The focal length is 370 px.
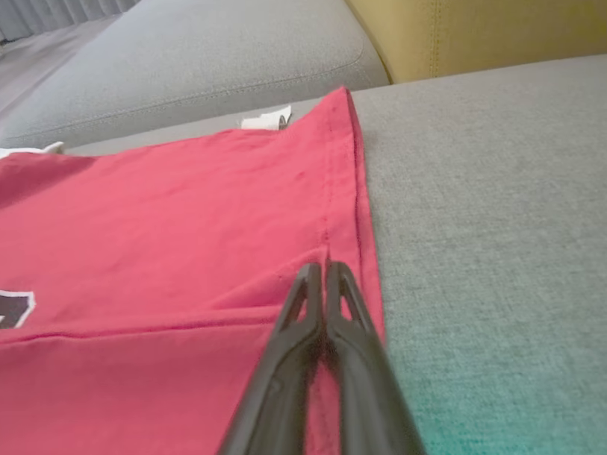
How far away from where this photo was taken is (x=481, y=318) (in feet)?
0.402

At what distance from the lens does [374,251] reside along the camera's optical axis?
14.7 cm

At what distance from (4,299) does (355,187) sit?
0.544ft

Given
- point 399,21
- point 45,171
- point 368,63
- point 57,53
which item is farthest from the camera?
point 57,53

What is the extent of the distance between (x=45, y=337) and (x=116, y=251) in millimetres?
54

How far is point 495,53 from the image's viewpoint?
0.390m

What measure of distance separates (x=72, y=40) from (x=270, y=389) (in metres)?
3.445

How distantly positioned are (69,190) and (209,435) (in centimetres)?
19.6

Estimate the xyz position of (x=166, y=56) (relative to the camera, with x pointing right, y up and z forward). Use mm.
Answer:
(-190, 237, 527)

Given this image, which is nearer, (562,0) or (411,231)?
(411,231)

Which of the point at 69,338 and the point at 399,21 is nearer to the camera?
the point at 69,338

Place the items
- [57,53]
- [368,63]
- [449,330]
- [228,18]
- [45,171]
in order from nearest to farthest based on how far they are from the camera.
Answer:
[449,330] < [45,171] < [368,63] < [228,18] < [57,53]

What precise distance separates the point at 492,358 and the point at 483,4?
38.2 centimetres

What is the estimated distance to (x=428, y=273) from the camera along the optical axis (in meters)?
0.140

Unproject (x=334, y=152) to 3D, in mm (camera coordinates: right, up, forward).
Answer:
(16, 40, 199)

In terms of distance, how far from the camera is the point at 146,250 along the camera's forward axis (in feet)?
0.560

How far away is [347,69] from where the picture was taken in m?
0.476

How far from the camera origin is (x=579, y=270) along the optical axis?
12.9 cm

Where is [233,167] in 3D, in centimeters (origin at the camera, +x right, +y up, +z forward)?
(-4.0, 3.4, 21.4)

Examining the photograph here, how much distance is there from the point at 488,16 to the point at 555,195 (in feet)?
0.975

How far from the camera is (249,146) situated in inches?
9.16

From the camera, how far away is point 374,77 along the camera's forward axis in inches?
19.28

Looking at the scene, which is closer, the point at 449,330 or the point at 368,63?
the point at 449,330
